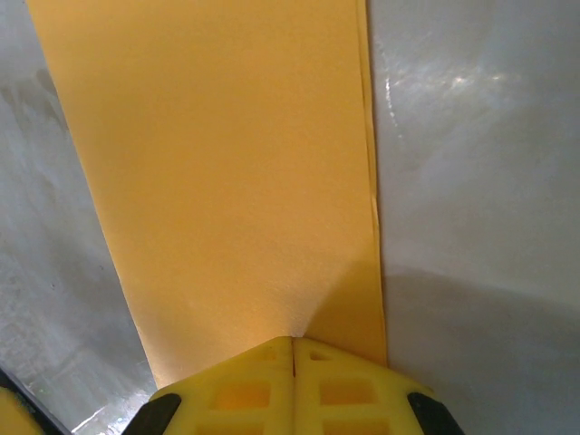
- the surface at [143, 16] range from camera (centimeters): 8
- viewer distance to the surface at [92, 49] (centimeters): 10
- range to the surface at [349, 161] (centimeters): 7
